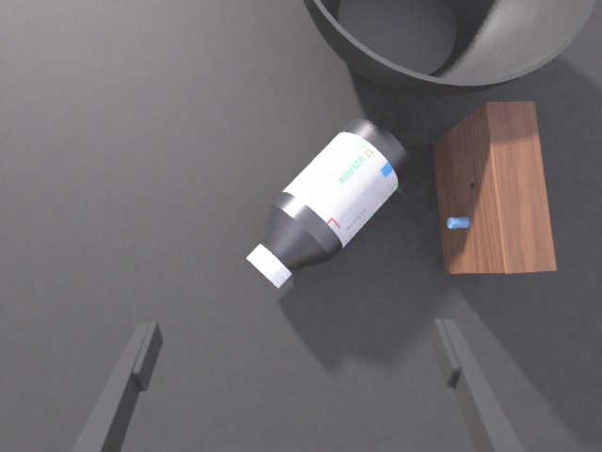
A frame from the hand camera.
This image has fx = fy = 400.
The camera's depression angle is 81°.
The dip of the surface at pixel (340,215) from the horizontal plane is 22°.
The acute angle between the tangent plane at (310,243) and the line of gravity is 52°.
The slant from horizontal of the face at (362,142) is 23°.
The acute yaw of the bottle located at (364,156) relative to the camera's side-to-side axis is 47°.
